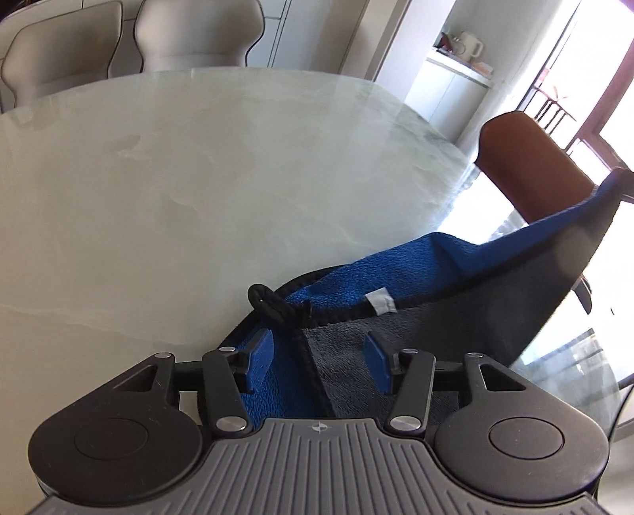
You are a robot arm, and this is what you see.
(1) Pixel <444, 166> from the marble desk seen at <197, 178>, distance?
A) 36 cm
B) 24 cm
Solution: A
(2) Distance of the towel seen at <455, 293> from the lens?
A) 22 cm
B) 37 cm
C) 13 cm
D) 7 cm
Solution: A
(3) Could you work out the distance between the towel seen at <455, 293> and pixel <488, 42>?
A) 113 cm
B) 539 cm
C) 247 cm
D) 1176 cm
Solution: C
(4) Is it the case that pixel <444, 166> lies farther from the camera than the marble desk seen at <197, 178>?
A) Yes
B) No
Solution: A
(5) Tell me the distance from the viewpoint to pixel <283, 313>.
A) 94 cm
B) 17 cm
C) 30 cm
D) 53 cm
Solution: B
(6) how far behind pixel <72, 305>, depth-wise, is pixel <343, 264>?
A) 9 cm
B) 5 cm
Solution: A
(7) Range to pixel <488, 42>?
A) 149 cm
B) 70 cm
Solution: A
(8) Judging from the image, how far is pixel <145, 92> from pixel <72, 305>?
A) 18 cm
B) 34 cm
Solution: B
